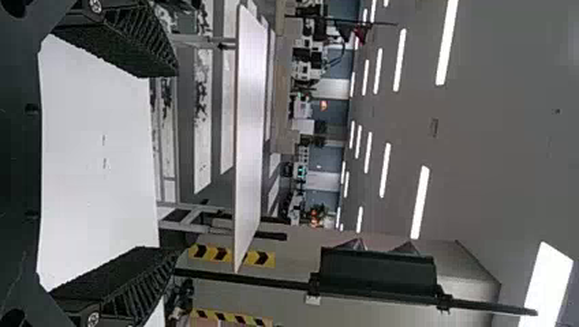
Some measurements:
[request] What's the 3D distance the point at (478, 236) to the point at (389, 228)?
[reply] 3.15 metres.
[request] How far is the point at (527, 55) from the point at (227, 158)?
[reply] 3.10 metres.
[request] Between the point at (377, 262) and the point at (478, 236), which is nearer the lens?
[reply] The point at (377, 262).
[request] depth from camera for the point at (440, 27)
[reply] 4.27 metres.
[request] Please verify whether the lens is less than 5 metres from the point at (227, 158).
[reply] Yes.
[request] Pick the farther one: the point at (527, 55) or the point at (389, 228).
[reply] The point at (389, 228).
